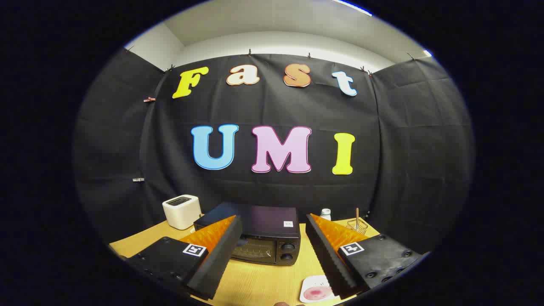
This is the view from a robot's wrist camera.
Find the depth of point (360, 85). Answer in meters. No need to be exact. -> About 0.90 meters.
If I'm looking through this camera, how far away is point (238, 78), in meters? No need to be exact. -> Around 0.84 meters.
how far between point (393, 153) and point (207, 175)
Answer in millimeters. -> Around 1330 millimeters, point to point.
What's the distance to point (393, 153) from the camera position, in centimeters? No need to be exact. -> The depth is 77 centimeters.
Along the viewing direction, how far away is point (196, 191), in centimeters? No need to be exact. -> That's 80 centimeters.
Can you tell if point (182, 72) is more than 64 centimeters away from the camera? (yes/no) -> yes
